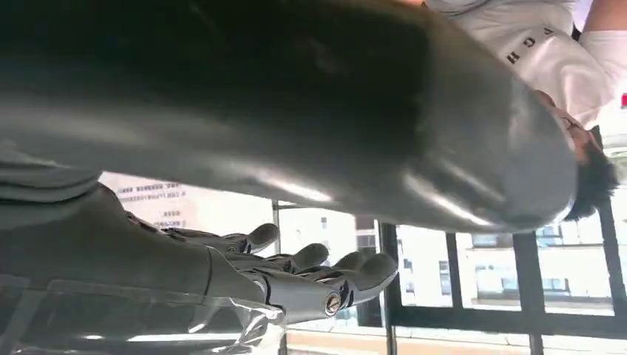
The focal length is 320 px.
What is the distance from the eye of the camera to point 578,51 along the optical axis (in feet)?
2.199

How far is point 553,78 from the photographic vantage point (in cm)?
68.9

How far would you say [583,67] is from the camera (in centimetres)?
66.8

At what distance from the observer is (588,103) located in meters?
0.677

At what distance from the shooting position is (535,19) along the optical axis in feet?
2.396

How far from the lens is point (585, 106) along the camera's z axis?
68.0cm

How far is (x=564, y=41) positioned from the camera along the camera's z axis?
0.679 metres

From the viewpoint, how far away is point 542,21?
28.54 inches
